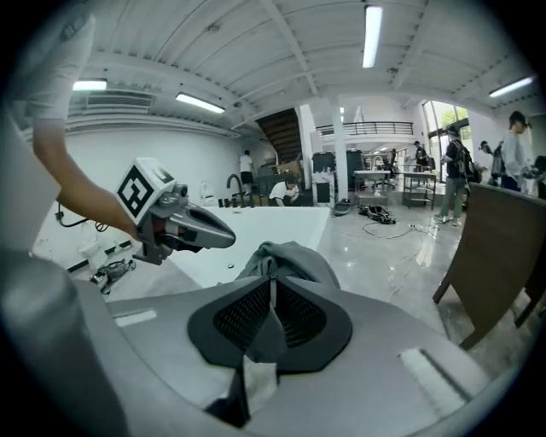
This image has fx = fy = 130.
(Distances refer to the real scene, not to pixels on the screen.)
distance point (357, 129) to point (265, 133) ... 555 cm
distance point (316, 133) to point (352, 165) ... 189 cm
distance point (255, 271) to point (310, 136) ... 426 cm
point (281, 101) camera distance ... 259 cm
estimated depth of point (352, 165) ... 260 cm
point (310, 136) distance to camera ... 352 cm
